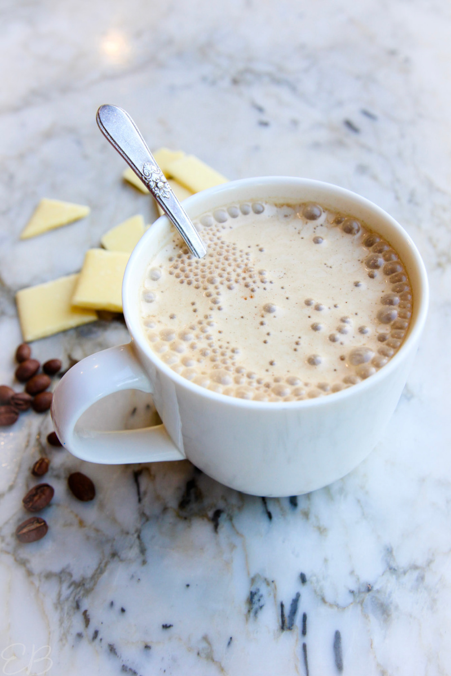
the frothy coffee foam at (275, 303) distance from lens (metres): 0.26
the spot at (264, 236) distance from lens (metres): 0.28
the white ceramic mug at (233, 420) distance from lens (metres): 0.23
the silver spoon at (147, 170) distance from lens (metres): 0.27
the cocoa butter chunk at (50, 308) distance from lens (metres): 0.34
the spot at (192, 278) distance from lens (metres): 0.27
